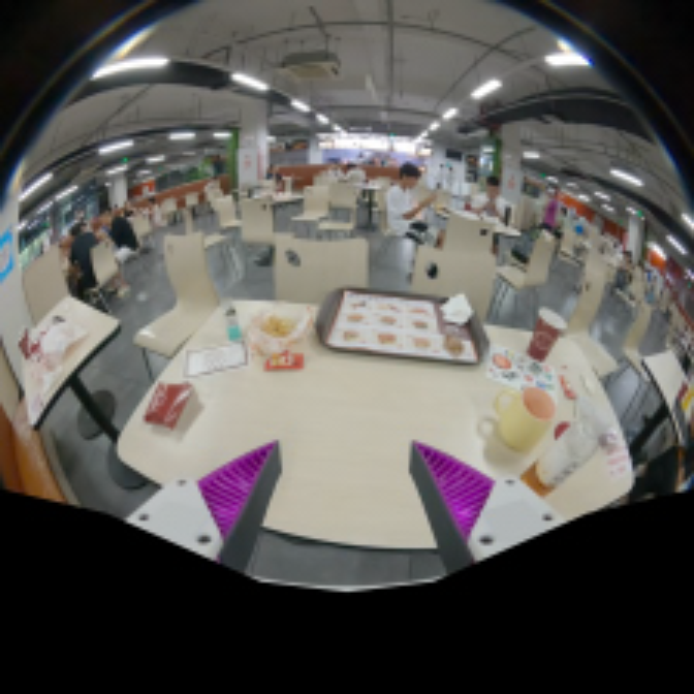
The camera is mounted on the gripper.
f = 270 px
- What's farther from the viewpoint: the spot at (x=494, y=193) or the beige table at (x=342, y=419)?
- The spot at (x=494, y=193).
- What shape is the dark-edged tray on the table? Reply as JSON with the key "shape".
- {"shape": "rectangular with rounded corners"}
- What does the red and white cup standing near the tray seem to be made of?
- It seems to be made of paper.
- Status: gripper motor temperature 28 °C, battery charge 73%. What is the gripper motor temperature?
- 28 °C
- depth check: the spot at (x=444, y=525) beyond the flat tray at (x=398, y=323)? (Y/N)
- N.
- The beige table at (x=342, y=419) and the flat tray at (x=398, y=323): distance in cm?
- Approximately 33 cm.
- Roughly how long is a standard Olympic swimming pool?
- 50 metres
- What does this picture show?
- A gripper with purple inner pads reaches over a pale table with a tray, a yellow mug and food packaging in a large dining hall with people seated in the background.
